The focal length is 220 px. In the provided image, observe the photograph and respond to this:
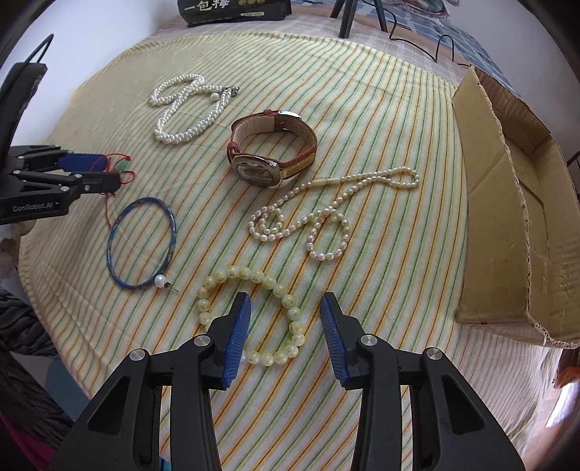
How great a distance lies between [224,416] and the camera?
100 mm

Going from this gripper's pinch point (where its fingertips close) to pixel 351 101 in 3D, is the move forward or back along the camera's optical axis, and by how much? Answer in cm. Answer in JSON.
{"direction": "forward", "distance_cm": 3.6}

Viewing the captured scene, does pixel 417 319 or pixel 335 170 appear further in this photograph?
pixel 335 170

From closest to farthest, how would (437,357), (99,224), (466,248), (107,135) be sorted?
(437,357) → (466,248) → (99,224) → (107,135)

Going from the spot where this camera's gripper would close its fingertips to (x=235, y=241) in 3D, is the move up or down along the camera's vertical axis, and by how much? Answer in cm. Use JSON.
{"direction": "up", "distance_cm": 3.6}

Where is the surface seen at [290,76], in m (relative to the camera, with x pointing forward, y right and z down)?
(0.180, 0.005, -0.165)

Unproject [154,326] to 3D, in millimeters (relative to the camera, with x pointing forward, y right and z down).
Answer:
(118, -84, 54)

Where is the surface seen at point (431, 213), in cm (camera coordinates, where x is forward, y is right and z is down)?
(13.1, 10.2, -1.9)

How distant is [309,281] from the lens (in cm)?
12.4

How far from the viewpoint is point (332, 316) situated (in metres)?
0.10

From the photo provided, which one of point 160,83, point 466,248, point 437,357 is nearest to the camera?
point 437,357

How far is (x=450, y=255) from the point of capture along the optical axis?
12.2cm

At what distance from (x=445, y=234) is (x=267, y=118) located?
149 millimetres

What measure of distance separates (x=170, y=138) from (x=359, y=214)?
0.16 meters

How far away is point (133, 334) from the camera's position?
11.5 centimetres

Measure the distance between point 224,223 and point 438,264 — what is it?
0.467ft

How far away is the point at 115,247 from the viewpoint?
13.5 centimetres

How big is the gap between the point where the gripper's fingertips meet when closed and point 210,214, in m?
0.07

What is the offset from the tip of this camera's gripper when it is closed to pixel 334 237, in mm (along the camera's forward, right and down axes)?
(1, 28, -39)

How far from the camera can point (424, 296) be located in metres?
0.12

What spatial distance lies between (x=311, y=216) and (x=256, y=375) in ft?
0.32

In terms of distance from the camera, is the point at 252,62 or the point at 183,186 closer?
the point at 183,186

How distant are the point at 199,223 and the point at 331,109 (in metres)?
0.14

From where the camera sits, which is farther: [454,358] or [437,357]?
[454,358]

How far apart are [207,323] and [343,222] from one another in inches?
3.91

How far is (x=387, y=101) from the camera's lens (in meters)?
0.17

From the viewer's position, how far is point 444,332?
4.24 inches
